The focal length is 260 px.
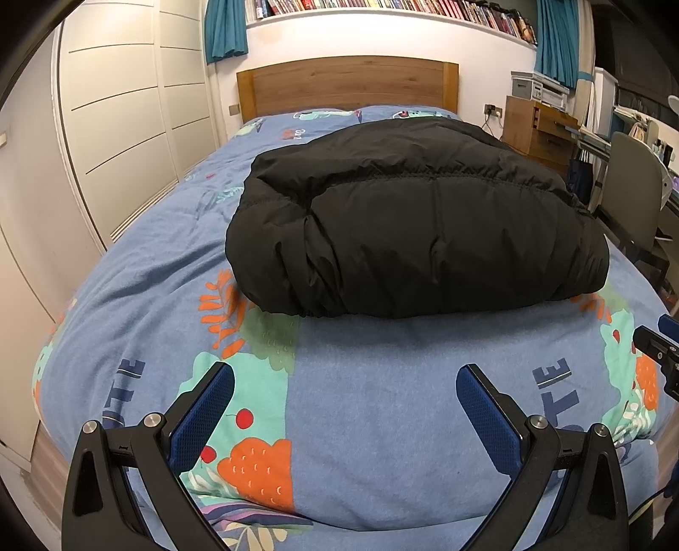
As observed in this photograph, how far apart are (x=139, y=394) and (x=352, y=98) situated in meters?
1.911

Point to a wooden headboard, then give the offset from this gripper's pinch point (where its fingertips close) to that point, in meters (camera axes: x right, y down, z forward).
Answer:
(348,85), offset (0.031, -1.411, 1.261)

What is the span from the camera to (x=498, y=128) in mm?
1545

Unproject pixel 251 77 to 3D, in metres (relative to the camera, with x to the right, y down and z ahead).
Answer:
(-0.653, -1.483, 1.313)

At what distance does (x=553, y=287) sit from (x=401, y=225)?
21.1 centimetres

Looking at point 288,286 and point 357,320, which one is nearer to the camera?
point 288,286

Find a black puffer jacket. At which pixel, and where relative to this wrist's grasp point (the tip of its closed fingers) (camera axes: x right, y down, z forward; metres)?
(416, 221), offset (0.074, -0.102, 0.123)

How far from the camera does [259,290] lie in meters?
0.271

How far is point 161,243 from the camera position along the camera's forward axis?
42.6 cm

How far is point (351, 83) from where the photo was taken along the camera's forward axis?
54.46 inches

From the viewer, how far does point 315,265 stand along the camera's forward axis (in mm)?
254

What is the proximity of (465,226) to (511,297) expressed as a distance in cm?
10.4

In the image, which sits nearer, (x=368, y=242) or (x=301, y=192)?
(x=368, y=242)

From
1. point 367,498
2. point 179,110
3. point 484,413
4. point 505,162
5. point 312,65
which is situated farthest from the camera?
point 312,65

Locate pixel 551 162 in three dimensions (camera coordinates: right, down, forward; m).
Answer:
(1.550, -0.935, 1.324)

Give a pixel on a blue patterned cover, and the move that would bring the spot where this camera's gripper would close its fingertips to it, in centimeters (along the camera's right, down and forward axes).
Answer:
(361,394), offset (1.7, 7.1, 11.2)

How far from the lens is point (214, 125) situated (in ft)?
5.122

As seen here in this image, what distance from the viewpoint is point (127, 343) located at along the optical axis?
0.910 feet

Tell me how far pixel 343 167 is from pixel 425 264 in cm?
14.0

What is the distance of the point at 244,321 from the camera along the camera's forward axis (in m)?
0.312
